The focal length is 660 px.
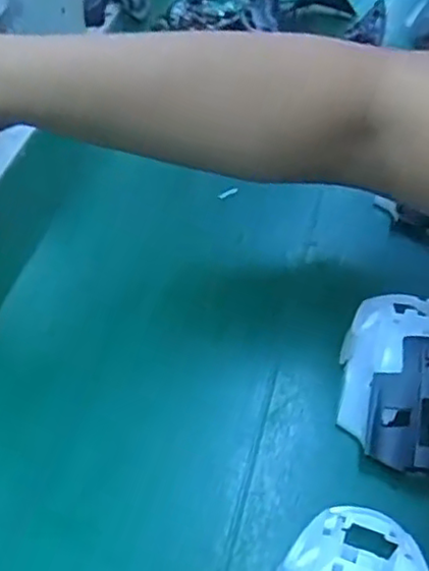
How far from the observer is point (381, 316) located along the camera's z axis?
360 millimetres

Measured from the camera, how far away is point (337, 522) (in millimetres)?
292

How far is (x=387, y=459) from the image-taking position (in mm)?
318

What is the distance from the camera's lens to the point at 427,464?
31.2cm

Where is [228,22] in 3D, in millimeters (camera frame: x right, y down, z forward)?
(9, -230, 631)

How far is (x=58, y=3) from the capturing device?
57.4 cm

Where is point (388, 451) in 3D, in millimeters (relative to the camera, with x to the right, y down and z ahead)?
(82, 81, 318)

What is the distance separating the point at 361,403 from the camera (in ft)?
1.10

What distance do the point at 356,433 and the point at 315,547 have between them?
0.261 feet

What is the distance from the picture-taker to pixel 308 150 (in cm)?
36.3

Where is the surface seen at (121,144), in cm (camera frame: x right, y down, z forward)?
(-5.1, -7.3, 36.1)

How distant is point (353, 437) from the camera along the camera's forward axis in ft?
1.11

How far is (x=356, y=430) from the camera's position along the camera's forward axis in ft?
1.10
